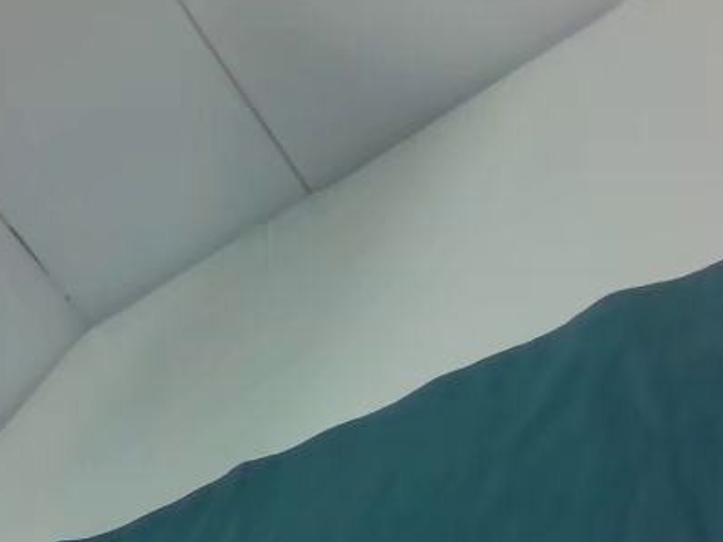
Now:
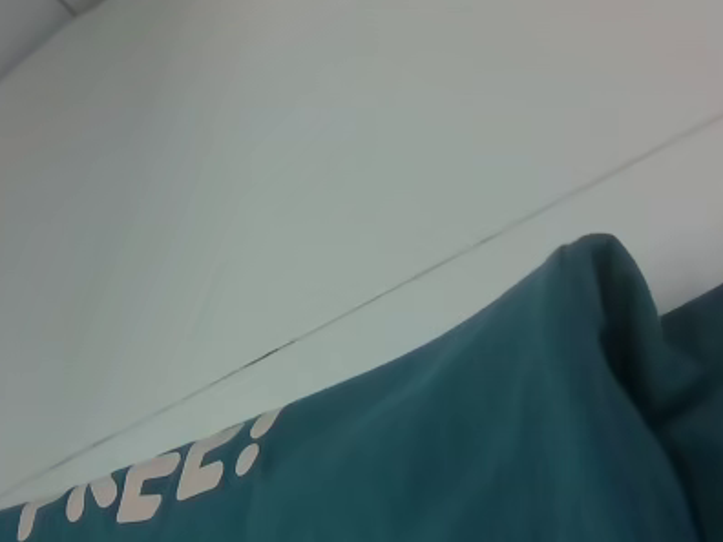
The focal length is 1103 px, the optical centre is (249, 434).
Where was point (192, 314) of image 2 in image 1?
[380, 355]
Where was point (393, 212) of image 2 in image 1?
[558, 275]
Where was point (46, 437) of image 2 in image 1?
[241, 442]
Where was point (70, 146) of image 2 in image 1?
[290, 272]
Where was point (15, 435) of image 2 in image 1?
[214, 444]
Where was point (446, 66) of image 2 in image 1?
[615, 190]
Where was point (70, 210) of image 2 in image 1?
[284, 309]
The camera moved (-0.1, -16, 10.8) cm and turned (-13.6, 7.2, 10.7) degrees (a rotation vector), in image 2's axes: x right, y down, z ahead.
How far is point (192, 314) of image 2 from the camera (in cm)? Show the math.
In image 1: (380, 355)
Lens distortion: small
Corrected for the turn = (380, 355) rotated by (13.6, -7.2, -10.7) degrees = (201, 73)
Disparity in y = 73 - 314 = -241 px
Pixels from centre = 73 - 434 = -361 px
Depth = (focal length * move down - pixels from centre * move ahead) / disparity = (1103 * (-16) - (-361) * 10.8) / (-241) = (-17648 - (-3898.8)) / (-241) = -13749.2 / (-241) = 57.1 cm
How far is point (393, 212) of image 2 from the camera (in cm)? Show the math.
In image 1: (558, 275)
Lens distortion: small
Corrected for the turn = (558, 275) rotated by (13.6, -7.2, -10.7) degrees = (368, -44)
Disparity in y = -44 - 212 = -256 px
Pixels from centre = -44 - 434 = -478 px
Depth = (focal length * move down - pixels from centre * move ahead) / disparity = (1103 * (-16) - (-478) * 10.8) / (-256) = (-17648 - (-5162.4)) / (-256) = -12485.6 / (-256) = 48.8 cm
